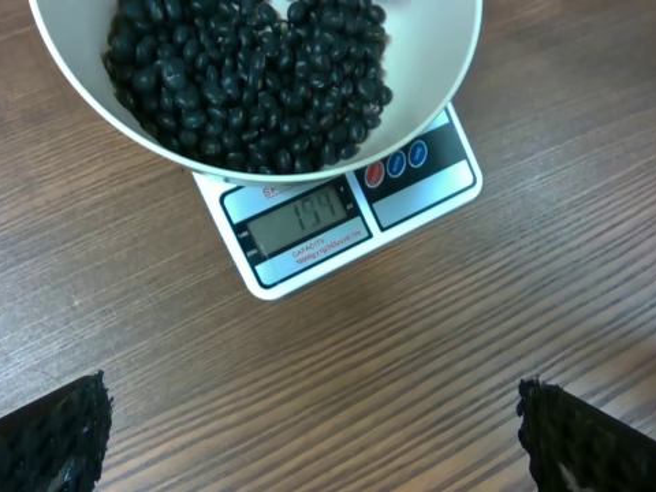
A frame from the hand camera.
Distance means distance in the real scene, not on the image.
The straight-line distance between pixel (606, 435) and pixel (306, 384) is 19.2 cm.
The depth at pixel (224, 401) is 24.0 cm.
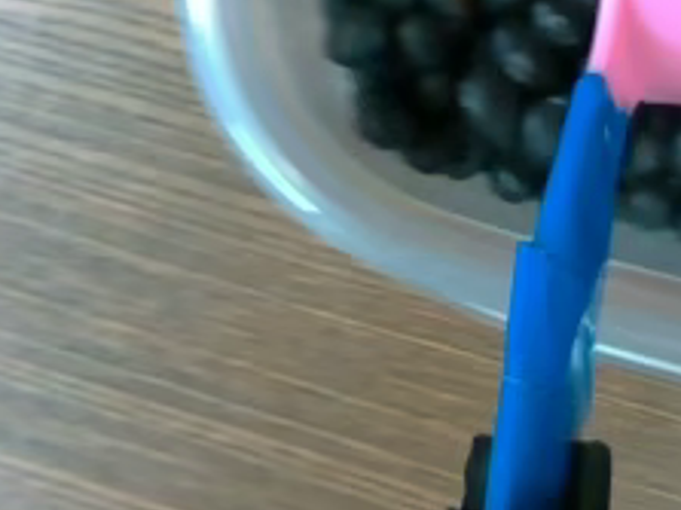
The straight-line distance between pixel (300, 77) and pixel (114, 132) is 8.3 cm.
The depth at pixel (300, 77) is 13.0 cm.
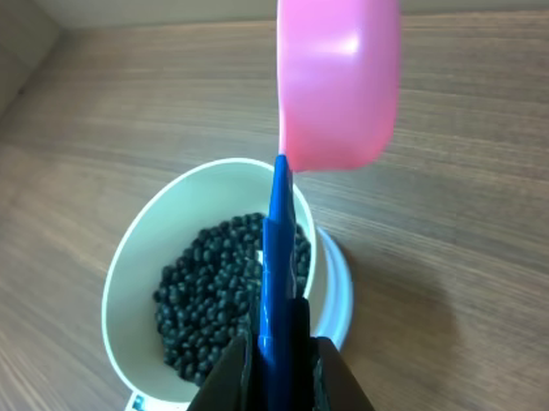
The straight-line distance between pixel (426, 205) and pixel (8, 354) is 49.4 cm.
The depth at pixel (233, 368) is 7.6 cm.
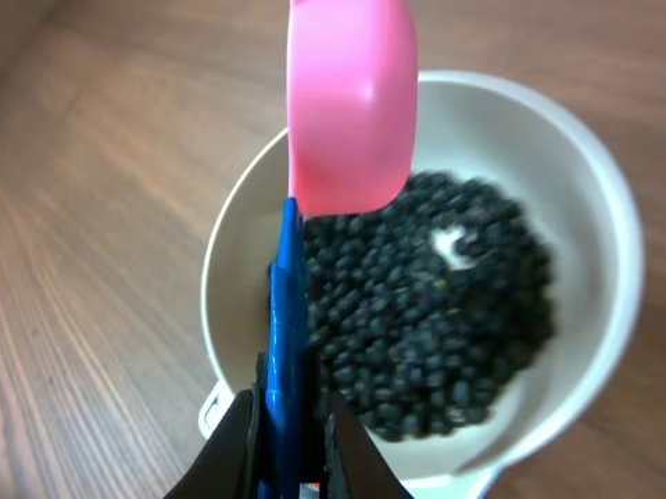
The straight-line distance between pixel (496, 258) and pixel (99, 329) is 32.6 cm.
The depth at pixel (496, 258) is 21.3 cm.
